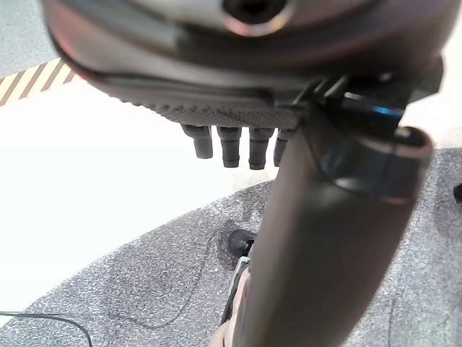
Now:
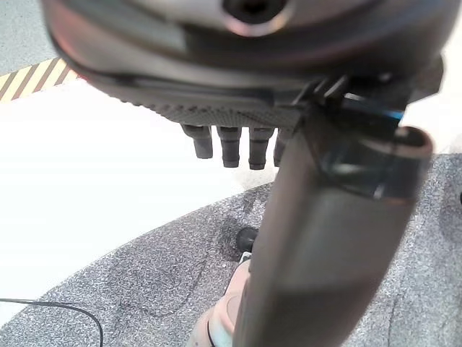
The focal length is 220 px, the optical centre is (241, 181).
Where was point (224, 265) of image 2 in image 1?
[216, 269]
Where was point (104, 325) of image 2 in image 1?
[92, 336]
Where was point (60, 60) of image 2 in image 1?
[46, 66]
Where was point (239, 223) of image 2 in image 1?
[230, 225]
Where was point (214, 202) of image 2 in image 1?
[204, 205]
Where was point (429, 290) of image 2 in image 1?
[427, 288]
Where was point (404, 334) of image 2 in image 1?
[405, 335]
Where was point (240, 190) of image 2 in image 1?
[231, 191]
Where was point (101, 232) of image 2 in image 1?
[88, 239]
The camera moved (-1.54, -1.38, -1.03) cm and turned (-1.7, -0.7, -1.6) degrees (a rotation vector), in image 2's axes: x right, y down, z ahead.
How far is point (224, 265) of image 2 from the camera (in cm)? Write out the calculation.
Same point in image 1: (216, 269)
Lens distortion: small
Corrected for the turn = (216, 269) rotated by (1.7, 0.7, 1.6) degrees = (217, 261)
Disparity in x = 217 − 224 = -7 px, too small to triangulate
Depth ≈ 50.6 cm
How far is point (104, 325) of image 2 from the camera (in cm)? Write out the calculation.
Same point in image 1: (92, 336)
Lens distortion: small
Corrected for the turn = (92, 336) rotated by (1.7, 0.7, 1.6) degrees = (95, 321)
Disparity in x = 95 − 104 = -9 px, too small to triangulate
Depth ≈ 49.3 cm
